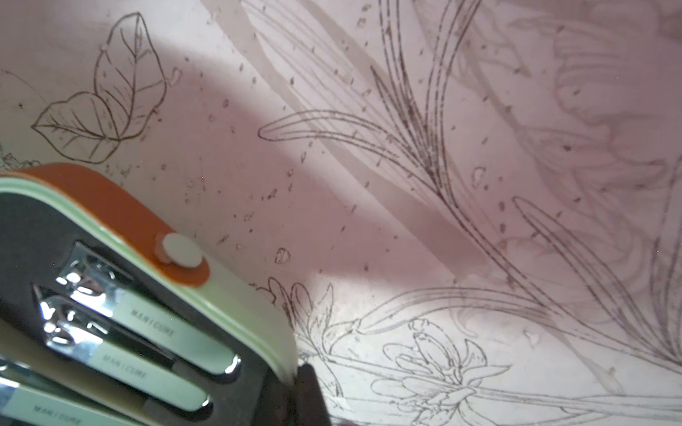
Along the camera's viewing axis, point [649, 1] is 9 cm out.
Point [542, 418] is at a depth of 13 cm.
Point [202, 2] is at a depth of 10 cm.
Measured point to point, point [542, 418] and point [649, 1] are 12 cm apart.
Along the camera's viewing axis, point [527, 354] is 13 cm out.
